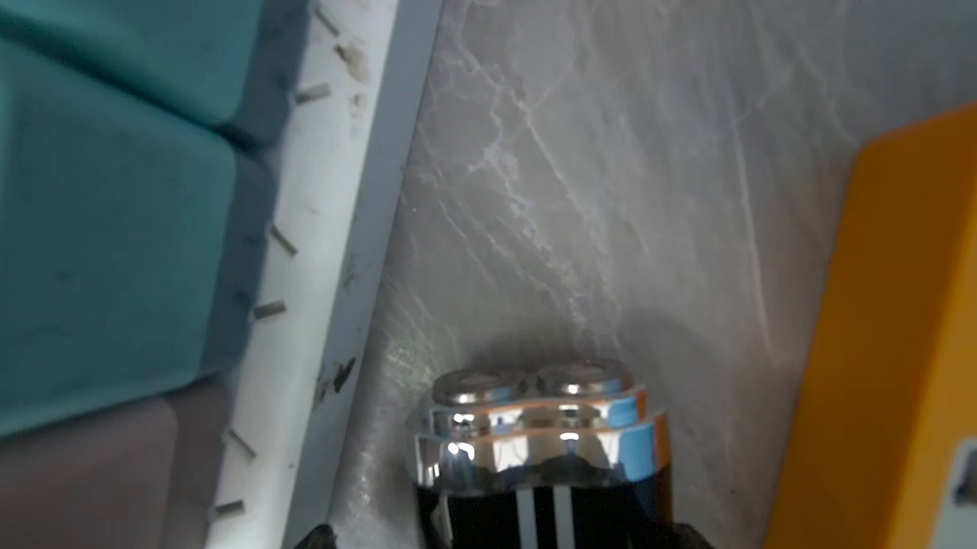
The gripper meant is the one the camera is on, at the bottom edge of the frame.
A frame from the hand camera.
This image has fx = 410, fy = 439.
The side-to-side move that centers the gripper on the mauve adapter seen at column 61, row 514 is 6 cm to the left.
